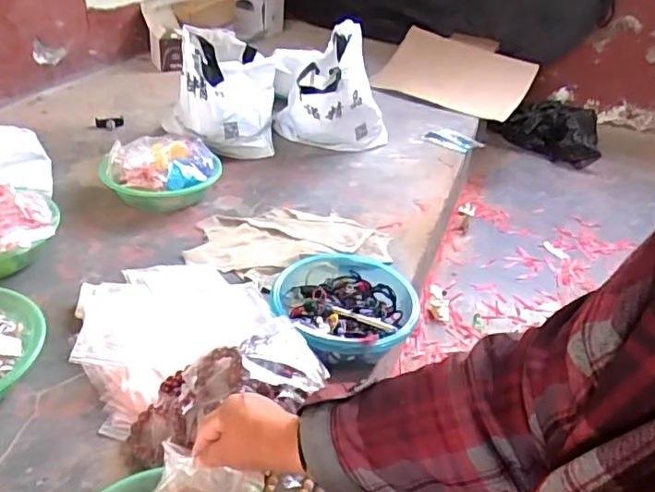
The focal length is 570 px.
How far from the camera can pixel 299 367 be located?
0.690m

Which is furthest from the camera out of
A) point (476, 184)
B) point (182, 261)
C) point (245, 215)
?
point (476, 184)

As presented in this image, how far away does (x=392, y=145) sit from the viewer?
160.1 cm

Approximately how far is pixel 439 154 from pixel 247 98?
0.541 metres

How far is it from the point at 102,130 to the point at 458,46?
4.431 ft

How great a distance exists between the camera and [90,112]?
1.642 meters

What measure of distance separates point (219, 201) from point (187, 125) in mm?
287

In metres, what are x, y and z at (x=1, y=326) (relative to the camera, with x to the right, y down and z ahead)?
(-0.438, 0.109, 0.771)

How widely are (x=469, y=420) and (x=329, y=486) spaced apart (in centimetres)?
13.5

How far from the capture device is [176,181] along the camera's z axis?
44.78 inches

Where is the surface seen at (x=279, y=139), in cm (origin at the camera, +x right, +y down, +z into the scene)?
(-13.2, -29.3, 157.1)

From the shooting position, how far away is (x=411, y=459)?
16.90 inches

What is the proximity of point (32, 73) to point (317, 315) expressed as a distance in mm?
1307

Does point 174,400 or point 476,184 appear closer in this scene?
point 174,400

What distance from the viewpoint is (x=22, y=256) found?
939 millimetres

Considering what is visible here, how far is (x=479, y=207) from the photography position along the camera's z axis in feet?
5.653

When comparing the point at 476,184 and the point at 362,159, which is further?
the point at 476,184

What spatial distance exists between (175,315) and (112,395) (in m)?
0.155

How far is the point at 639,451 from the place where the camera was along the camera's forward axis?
0.694ft

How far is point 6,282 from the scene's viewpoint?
3.163 feet

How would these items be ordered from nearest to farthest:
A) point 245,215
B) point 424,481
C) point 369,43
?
1. point 424,481
2. point 245,215
3. point 369,43

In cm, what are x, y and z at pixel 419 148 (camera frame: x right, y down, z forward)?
(25.9, -27.3, 160.5)

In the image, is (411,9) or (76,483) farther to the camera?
(411,9)
